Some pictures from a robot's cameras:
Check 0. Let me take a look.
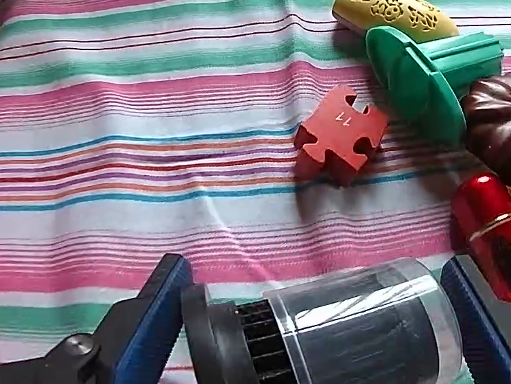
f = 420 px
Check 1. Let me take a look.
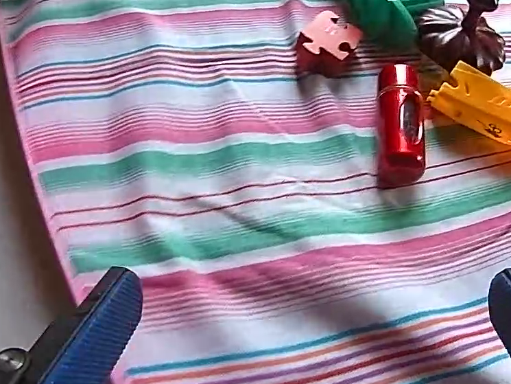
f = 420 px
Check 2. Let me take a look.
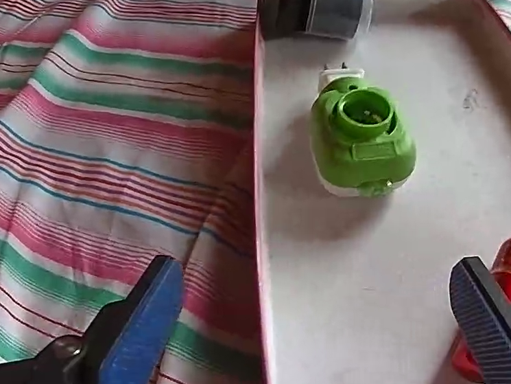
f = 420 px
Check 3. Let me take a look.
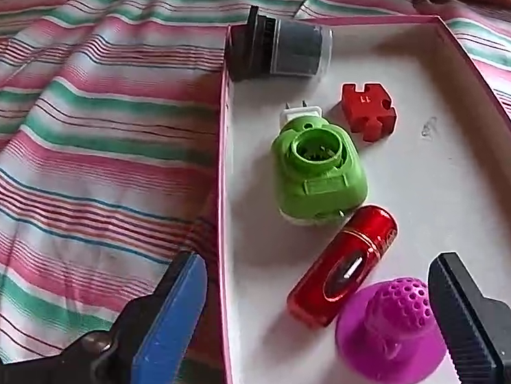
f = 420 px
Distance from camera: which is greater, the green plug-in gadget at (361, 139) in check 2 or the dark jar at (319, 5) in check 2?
the dark jar
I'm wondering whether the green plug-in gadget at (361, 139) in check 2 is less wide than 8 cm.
yep
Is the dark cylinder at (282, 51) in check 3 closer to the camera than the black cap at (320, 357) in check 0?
nope
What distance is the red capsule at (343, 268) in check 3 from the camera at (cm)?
approximately 19.9 cm
